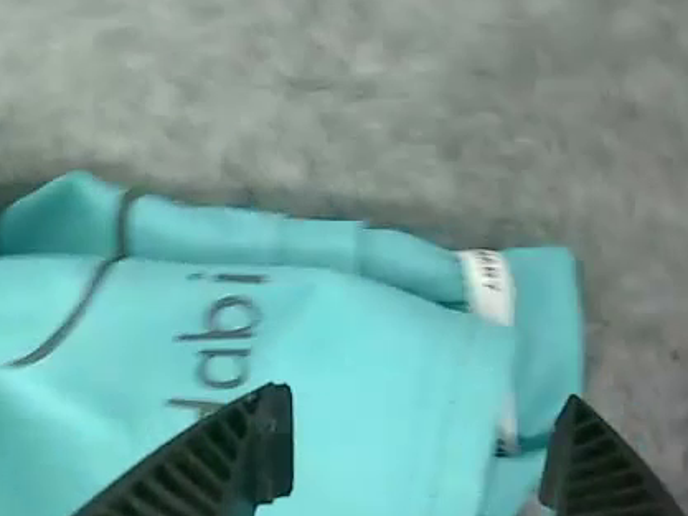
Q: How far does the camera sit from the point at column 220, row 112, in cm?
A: 19.8
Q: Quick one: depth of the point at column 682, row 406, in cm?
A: 20.8
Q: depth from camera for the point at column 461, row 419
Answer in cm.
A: 18.5
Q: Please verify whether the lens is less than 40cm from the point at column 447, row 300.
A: Yes.
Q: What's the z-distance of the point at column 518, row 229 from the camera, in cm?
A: 20.2
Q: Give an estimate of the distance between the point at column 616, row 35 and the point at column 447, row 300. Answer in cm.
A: 8.0
